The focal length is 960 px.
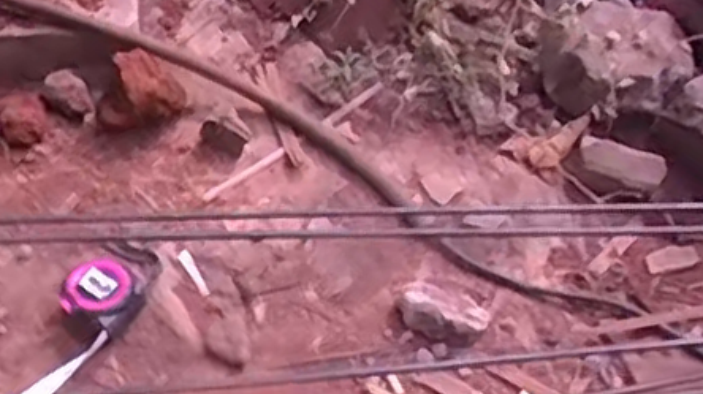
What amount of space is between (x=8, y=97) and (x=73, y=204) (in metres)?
0.144

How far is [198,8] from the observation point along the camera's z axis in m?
1.091

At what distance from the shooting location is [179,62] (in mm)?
1009

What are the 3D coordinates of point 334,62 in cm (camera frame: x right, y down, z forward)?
(-1.8, -14.5, 103.0)

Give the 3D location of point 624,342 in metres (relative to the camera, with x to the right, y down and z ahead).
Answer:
(0.242, 0.129, 0.889)

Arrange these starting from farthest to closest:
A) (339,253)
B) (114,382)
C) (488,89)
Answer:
1. (488,89)
2. (339,253)
3. (114,382)

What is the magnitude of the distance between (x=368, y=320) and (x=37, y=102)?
1.365 feet

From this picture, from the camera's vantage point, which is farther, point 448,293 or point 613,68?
point 613,68

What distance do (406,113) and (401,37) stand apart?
0.352 ft

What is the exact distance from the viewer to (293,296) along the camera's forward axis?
90.9 centimetres

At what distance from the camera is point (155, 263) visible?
0.895 m

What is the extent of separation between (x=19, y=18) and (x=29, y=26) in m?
0.014

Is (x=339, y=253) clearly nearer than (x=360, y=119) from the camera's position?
Yes

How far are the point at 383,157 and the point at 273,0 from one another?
0.769 ft

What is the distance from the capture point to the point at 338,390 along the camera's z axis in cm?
85.7

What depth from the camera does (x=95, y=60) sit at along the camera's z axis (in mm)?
1005

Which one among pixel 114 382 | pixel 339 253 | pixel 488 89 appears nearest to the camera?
pixel 114 382

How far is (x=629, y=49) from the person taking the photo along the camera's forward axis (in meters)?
1.015

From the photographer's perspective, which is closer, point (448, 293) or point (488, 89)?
point (448, 293)

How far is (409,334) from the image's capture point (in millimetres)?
887

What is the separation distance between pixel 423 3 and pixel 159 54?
0.296 metres

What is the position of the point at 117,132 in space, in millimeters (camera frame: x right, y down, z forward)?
(-245, -68, 986)

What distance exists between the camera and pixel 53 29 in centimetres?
99.3
